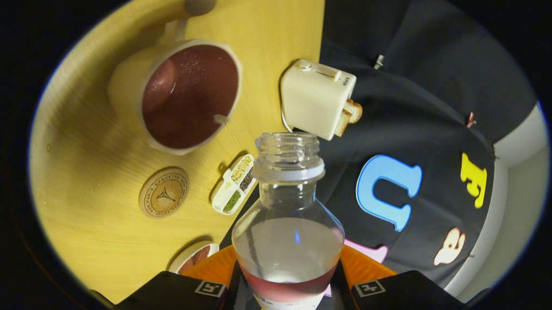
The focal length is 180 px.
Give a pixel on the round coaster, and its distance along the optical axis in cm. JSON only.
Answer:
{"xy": [163, 192], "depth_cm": 20.6}

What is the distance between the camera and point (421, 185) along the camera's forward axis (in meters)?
0.57

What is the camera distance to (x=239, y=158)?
365 mm

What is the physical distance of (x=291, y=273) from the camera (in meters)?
0.07

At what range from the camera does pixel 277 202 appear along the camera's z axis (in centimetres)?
8.4

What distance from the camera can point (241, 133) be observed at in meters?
0.36

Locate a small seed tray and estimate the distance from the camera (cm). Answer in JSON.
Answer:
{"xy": [235, 183], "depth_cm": 35.7}

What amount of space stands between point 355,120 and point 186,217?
19.40 inches

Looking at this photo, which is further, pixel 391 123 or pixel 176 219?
pixel 391 123

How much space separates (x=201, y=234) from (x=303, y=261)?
321mm

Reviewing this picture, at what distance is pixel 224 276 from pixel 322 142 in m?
0.67

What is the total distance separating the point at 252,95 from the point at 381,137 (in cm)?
60.6

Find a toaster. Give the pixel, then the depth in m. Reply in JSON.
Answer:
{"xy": [317, 99], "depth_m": 0.365}

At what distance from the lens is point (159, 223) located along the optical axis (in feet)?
0.67

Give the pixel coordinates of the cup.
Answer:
(183, 97)

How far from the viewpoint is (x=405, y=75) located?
71.1 centimetres

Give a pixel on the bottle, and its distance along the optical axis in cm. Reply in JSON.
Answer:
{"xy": [287, 236], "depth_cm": 7.7}

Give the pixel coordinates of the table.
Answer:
[85, 143]

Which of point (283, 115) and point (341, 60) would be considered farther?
point (341, 60)

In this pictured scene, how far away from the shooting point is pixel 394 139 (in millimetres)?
667

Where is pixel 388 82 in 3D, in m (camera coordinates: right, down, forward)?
(0.606, -0.478, 0.769)

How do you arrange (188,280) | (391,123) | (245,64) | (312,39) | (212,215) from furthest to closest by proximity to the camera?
(391,123) → (312,39) → (212,215) → (245,64) → (188,280)

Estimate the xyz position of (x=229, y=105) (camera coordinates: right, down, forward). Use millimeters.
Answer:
(-35, -43, 126)
